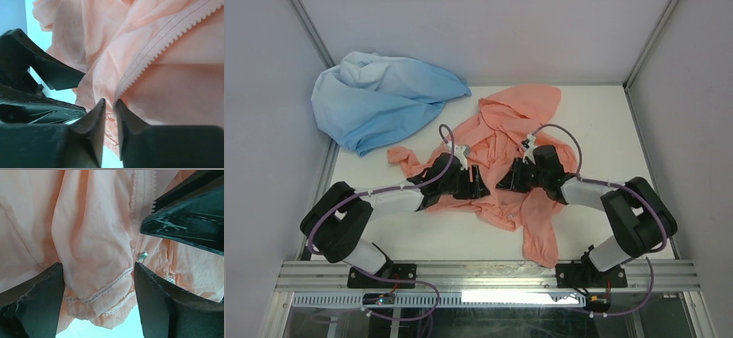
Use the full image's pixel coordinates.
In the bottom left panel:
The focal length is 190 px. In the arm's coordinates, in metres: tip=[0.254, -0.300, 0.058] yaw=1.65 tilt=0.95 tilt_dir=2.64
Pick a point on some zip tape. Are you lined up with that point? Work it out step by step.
Zip tape: at (143, 175)
Spot straight below the gripper: (99, 266)
Error right in the picture ~ 0.036 m
Error up in the picture ~ 0.072 m
Picture right, in the arm's axes = (cos(yaw), sin(yaw)) = (cos(1.65), sin(1.65)) = (-0.079, 0.997)
Picture up, in the arm's axes = (-sin(yaw), cos(yaw)) = (-0.997, -0.079)
Move = error right * picture right + error up * picture up = 0.036 * (-0.079, 0.997) + 0.072 * (-0.997, -0.079) = (-0.075, 0.030) m
Target = tip + move = (0.254, -0.300) + (-0.075, 0.030) = (0.179, -0.270) m
Length of the move = sqrt((-0.075)**2 + 0.030**2) = 0.081 m
Lined up (within 0.02 m)? 0.081 >= 0.02, so no
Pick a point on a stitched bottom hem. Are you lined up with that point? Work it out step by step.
Stitched bottom hem: at (99, 293)
Spot straight below the gripper: (99, 266)
Error right in the picture ~ 0.000 m
Error up in the picture ~ -0.022 m
Picture right, in the arm's axes = (cos(yaw), sin(yaw)) = (cos(1.65), sin(1.65)) = (-0.079, 0.997)
Picture up, in the arm's axes = (-sin(yaw), cos(yaw)) = (-0.997, -0.079)
Move = error right * picture right + error up * picture up = 0.000 * (-0.079, 0.997) + (-0.022) * (-0.997, -0.079) = (0.022, 0.002) m
Target = tip + move = (0.254, -0.300) + (0.022, 0.002) = (0.276, -0.298) m
Length of the move = sqrt(0.022**2 + 0.002**2) = 0.022 m
Lined up (within 0.02 m)? 0.022 >= 0.02, so no
